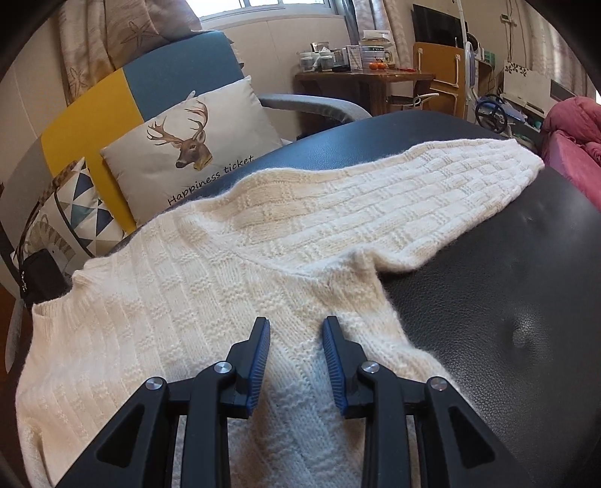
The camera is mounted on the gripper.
Tell me how far into the scene the point at (200, 76) sits, measured from the camera. Give it in cm. Roughly is fine. Digits only.
=> 52
Tell me how far into the scene the point at (133, 276) sits, measured from the camera. Give it in cm. Roughly is fine. Digits only.
=> 16
Tell me how far into the scene the point at (382, 108) sits, measured from the camera. Give it in cm. Roughly is fine. Digits only.
=> 74
Tell me how far into the scene the point at (116, 365) sits, measured from the camera. Give it in cm. Roughly is fine. Digits only.
=> 11
Tell me how far into the scene the point at (235, 350) sits, measured from the camera. Give it in cm. Roughly is fine. Digits only.
=> 9
